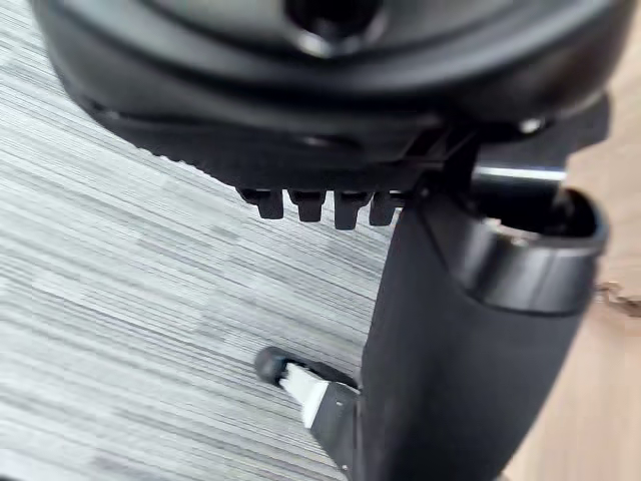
<question>What distance is the point at 553,285 from the camera at?</question>
<answer>3.8 cm.</answer>
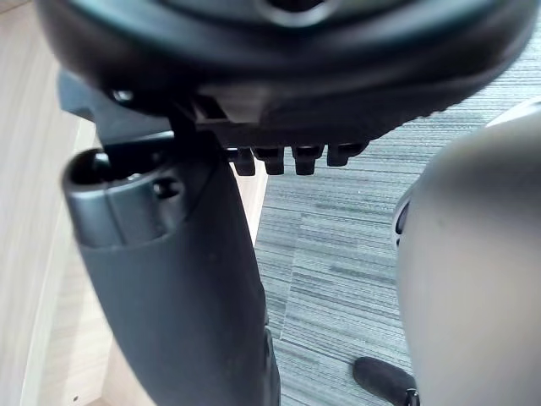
<question>What distance is the point at 480,314 from the camera at?</question>
<answer>11.7 cm.</answer>
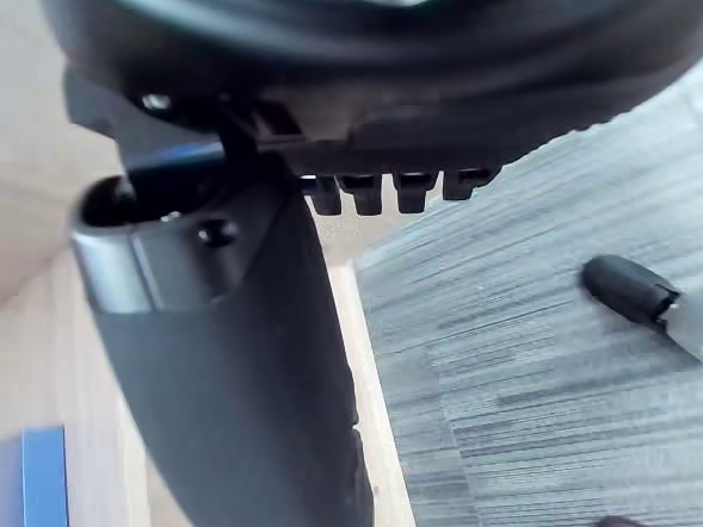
<question>What distance is the point at 65,357 from the camera at?</question>
<answer>41.5 cm.</answer>
